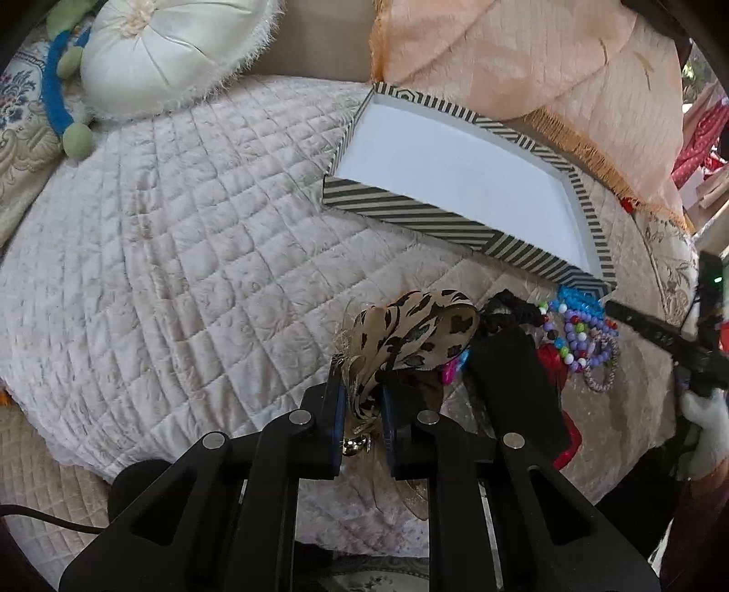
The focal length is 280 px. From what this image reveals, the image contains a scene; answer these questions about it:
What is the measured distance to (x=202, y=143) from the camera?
255 mm

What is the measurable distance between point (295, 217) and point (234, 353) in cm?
12.1

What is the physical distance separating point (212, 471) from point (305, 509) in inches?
4.93

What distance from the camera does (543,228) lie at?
275mm

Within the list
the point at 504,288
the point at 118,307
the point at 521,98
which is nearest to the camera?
the point at 118,307

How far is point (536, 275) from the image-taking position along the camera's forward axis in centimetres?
24.1

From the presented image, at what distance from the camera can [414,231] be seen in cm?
23.7

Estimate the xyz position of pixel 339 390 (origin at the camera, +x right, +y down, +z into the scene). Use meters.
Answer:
(-0.007, 0.031, 0.093)

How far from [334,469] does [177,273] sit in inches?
7.60

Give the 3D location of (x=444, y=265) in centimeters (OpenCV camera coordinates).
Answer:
(7.1, -2.8, 22.8)

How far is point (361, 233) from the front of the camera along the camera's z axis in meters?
0.23

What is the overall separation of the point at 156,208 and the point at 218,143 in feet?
0.36

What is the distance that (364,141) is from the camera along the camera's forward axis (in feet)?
0.91

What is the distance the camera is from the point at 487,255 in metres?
0.24

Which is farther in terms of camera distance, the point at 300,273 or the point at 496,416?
the point at 300,273

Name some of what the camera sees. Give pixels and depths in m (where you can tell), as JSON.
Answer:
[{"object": "blue-and-green soft toy", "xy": [59, 104]}, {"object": "quilted cream cover", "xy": [182, 227], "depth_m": 0.204}, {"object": "round white cushion", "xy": [168, 54]}, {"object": "leopard-print fabric bow", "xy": [419, 332], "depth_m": 0.107}]

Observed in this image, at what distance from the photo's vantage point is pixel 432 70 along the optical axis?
1.092 feet

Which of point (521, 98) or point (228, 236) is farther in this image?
point (521, 98)
